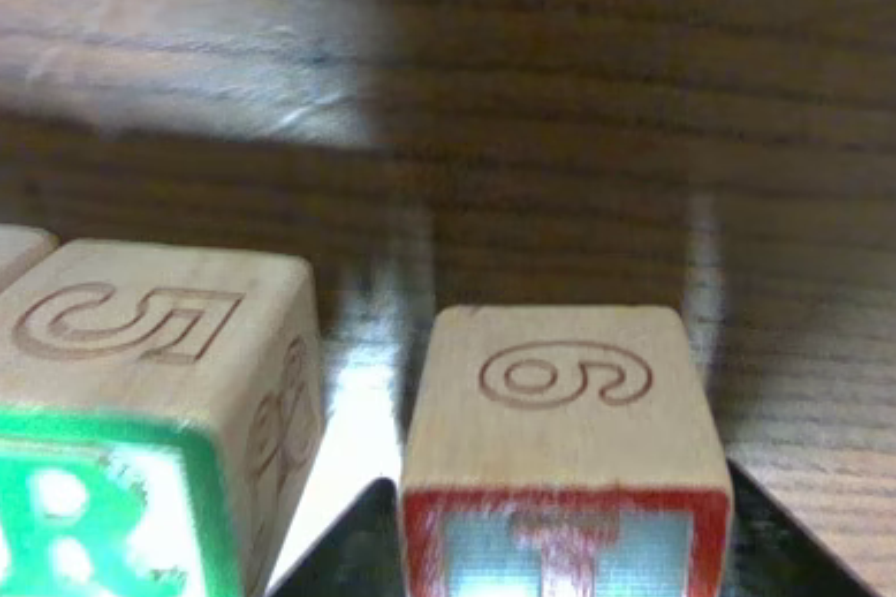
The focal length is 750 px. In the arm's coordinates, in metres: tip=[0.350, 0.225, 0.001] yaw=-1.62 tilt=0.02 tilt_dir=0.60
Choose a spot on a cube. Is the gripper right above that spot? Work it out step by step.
Cube: at (565, 462)
Where the gripper would land: (532, 533)
Gap right in the image ≈ 0.004 m
Gap up in the image ≈ 0.024 m
Image right, in the arm's axes = (cos(yaw), sin(yaw)) = (cos(-1.62), sin(-1.62)) = (-0.049, -0.999)
Image up, in the arm's axes = (-sin(yaw), cos(yaw)) = (0.999, -0.049)
Move = gap right * image right + gap up * image up = 0.004 * (-0.049, -0.999) + 0.024 * (0.999, -0.049) = (0.024, -0.005) m
Target = tip + move = (0.350, 0.225) + (0.024, -0.005) = (0.374, 0.220) m
Distance to move = sqrt(0.024^2 + (-0.005)^2) = 0.025 m
Lined up (within 0.02 m)? 0.025 >= 0.02, so no
